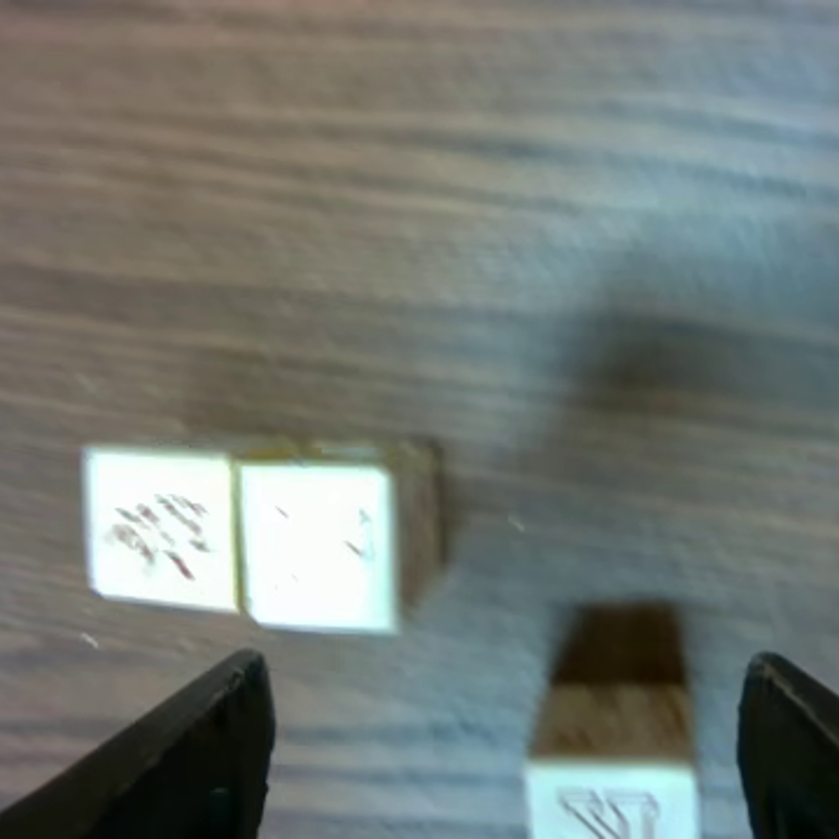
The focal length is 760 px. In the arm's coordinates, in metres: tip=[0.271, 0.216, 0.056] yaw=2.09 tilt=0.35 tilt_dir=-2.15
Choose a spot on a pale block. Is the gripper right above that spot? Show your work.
Pale block: pixel (159, 490)
Where the gripper would land: (552, 545)
Gap right in the picture: about -0.071 m
Gap up in the picture: about 0.014 m
Picture right, in the arm's axes = (cos(yaw), sin(yaw)) = (cos(2.09), sin(2.09)) = (-0.496, 0.868)
Picture up, in the arm's axes = (-sin(yaw), cos(yaw)) = (-0.868, -0.496)
Move = gap right * picture right + gap up * picture up = -0.071 * (-0.496, 0.868) + 0.014 * (-0.868, -0.496) = (0.023, -0.069) m
Target = tip + move = (0.271, 0.216) + (0.023, -0.069) = (0.294, 0.147) m
Length of the move = sqrt(0.023^2 + (-0.069)^2) = 0.073 m
Lined up (within 0.02 m)? 0.073 >= 0.02, so no
